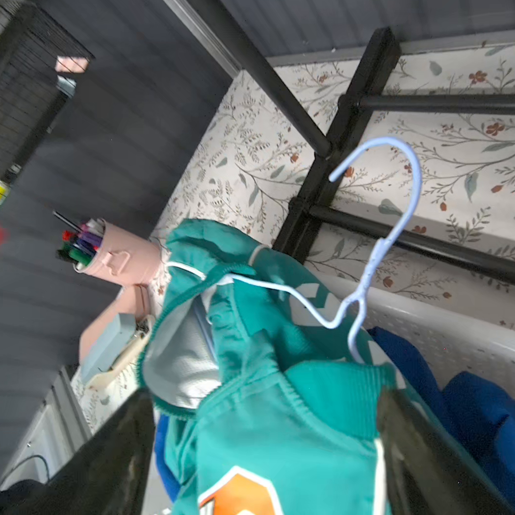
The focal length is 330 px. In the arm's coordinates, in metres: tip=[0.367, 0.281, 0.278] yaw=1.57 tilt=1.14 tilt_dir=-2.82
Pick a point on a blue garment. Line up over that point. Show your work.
Blue garment: at (492, 428)
Going straight down, the gripper lands at: (365, 423)
Error right in the picture ≈ 0.040 m
Error up in the picture ≈ 0.001 m
Picture right, in the arm's axes = (cos(yaw), sin(yaw)) = (cos(1.57), sin(1.57)) = (0.001, 1.000)
Picture up, in the arm's axes = (-sin(yaw), cos(yaw)) = (-1.000, 0.001)
Move = error right × picture right + error up × picture up = 0.040 × (0.001, 1.000) + 0.001 × (-1.000, 0.001) = (-0.001, 0.040) m
New position = tip + move = (0.367, 0.281) + (-0.001, 0.040) = (0.366, 0.321) m
Distance to move = √((-0.001)² + 0.040²) = 0.040 m
Lined up already (within 0.02 m)? 0.040 ≥ 0.02, so no
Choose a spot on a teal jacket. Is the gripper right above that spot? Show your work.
Teal jacket: at (273, 428)
Going straight down, the gripper lands at: (365, 423)
Error right in the picture ≈ -0.054 m
Error up in the picture ≈ -0.001 m
Picture right, in the arm's axes = (cos(yaw), sin(yaw)) = (cos(1.57), sin(1.57)) = (0.001, 1.000)
Picture up, in the arm's axes = (-sin(yaw), cos(yaw)) = (-1.000, 0.001)
Move = error right × picture right + error up × picture up = -0.054 × (0.001, 1.000) + (-0.001) × (-1.000, 0.001) = (0.001, -0.054) m
New position = tip + move = (0.367, 0.281) + (0.001, -0.054) = (0.368, 0.227) m
Distance to move = √(0.001² + (-0.054)²) = 0.054 m
Lined up (within 0.02 m)? 0.054 ≥ 0.02, so no
